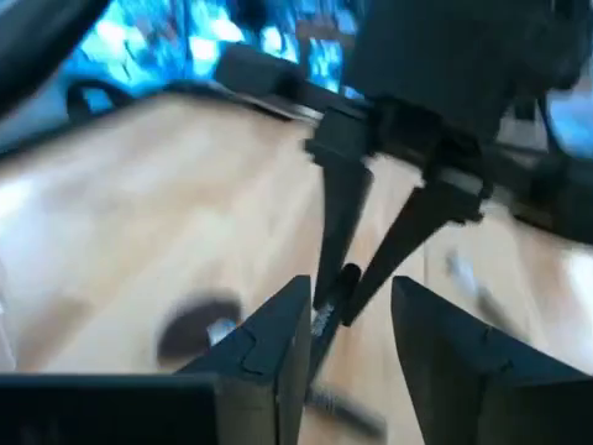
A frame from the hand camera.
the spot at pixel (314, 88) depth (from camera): 0.18 m
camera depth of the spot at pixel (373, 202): 0.44 m
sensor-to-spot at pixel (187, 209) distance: 0.40 m
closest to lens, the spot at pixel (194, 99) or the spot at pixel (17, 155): the spot at pixel (17, 155)
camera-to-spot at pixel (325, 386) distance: 0.24 m
